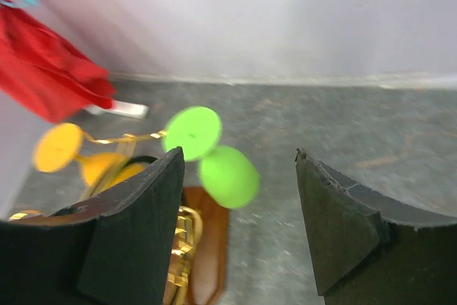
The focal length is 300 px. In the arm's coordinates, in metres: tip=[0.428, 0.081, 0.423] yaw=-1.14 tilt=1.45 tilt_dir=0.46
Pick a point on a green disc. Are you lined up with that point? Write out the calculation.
Green disc: at (230, 179)
Where the gripper would land if lowered straight down: (315, 259)
Offset right in the picture ≈ -0.091 m
Offset up in the picture ≈ 0.089 m
Picture right, in the arm's axes = (cos(yaw), sin(yaw)) = (cos(-1.14), sin(-1.14)) = (0.418, -0.909)
Picture up, in the arm's axes = (-sin(yaw), cos(yaw)) = (0.909, 0.418)
Move = offset right · picture right + offset up · picture up = -0.091 · (0.418, -0.909) + 0.089 · (0.909, 0.418) = (0.043, 0.120) m
Target = tip + move = (0.428, 0.081) + (0.043, 0.120) = (0.471, 0.201) m
Distance to move = √(0.043² + 0.120²) = 0.127 m
Lined up (within 0.02 m)? 0.127 ≥ 0.02, so no
